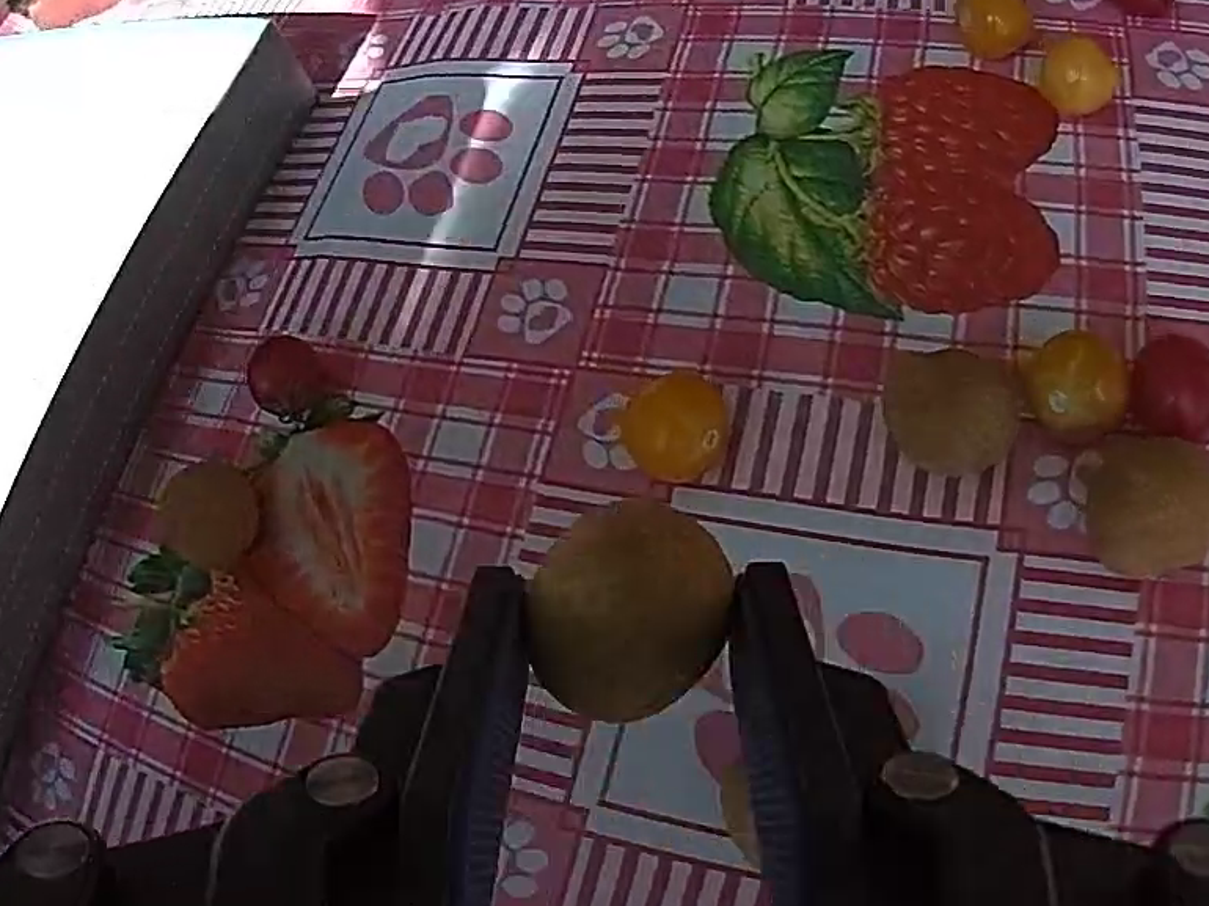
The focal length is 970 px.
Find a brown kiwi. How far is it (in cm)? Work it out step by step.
Pixel: (628, 611)
Opposite edges: (548, 690), (707, 532)
Span in the image = sqrt((707 - 548)^2 + (690 - 532)^2) = 224 px
Actual span: about 2.8 cm
Distance from the camera = focal length * actual span / span in the image = 970 * 2.8 / 224 = 12.1 cm
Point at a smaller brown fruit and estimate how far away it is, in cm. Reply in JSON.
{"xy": [209, 517], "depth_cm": 20.9}
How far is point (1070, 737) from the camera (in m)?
0.154
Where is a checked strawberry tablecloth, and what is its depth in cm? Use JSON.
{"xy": [492, 38], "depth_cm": 28.7}
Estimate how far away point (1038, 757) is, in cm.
15.4
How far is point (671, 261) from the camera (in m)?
0.229
